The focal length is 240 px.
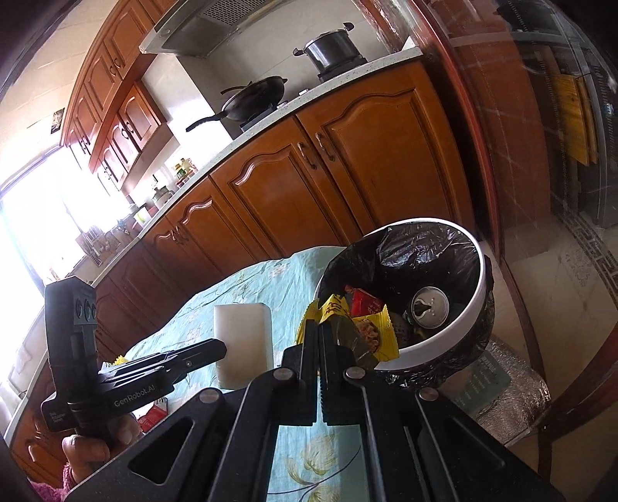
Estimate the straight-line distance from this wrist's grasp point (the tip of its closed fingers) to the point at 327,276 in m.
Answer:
0.185

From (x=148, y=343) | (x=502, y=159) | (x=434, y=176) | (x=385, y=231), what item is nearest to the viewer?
(x=385, y=231)

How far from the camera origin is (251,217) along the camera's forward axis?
0.995m

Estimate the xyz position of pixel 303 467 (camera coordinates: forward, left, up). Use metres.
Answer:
(0.154, 0.009, -0.178)

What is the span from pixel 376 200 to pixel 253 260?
0.666m

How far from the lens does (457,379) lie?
30.7 centimetres

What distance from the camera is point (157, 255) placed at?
137.7 cm

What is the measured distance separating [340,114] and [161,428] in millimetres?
803

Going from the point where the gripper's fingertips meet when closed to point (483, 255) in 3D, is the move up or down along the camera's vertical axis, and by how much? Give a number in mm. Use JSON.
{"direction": "up", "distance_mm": 46}

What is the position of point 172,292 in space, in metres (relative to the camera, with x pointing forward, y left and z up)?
(1.477, 1.016, -0.194)

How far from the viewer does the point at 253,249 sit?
44.01 inches

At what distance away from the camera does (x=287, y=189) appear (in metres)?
0.869

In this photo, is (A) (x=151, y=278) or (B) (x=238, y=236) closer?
(B) (x=238, y=236)

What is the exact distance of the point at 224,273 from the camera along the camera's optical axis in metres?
1.299

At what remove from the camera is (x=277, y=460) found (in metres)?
0.170

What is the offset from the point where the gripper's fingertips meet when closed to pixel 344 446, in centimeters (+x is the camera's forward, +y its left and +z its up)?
(3.0, -2.5, -11.9)

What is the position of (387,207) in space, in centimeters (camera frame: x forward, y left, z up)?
(82.2, -26.6, 21.2)

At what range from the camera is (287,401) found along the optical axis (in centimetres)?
7.3

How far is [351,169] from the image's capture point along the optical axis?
0.763 m

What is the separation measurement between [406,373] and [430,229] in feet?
0.588

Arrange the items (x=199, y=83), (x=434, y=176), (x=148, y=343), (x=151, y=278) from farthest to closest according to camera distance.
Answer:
(x=151, y=278)
(x=199, y=83)
(x=434, y=176)
(x=148, y=343)

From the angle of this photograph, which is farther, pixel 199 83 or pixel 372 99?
pixel 199 83

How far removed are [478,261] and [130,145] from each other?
190.5 cm

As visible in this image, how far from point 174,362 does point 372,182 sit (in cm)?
78.8

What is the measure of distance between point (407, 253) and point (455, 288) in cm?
8.0

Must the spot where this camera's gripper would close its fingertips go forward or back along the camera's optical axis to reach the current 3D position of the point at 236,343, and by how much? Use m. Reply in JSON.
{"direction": "forward", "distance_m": 0.060}

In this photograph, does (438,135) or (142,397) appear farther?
(438,135)
